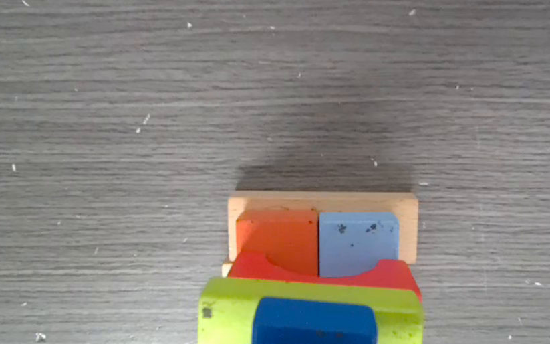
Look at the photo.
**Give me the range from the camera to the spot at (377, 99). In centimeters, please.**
17.9 centimeters

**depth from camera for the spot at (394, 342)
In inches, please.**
5.1 inches

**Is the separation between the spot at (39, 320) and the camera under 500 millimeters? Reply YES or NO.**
YES

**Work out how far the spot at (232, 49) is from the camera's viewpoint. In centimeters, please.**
18.5 centimeters

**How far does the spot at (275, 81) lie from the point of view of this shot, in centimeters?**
18.4 centimeters

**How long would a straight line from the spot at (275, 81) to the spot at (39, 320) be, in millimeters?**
146 millimeters

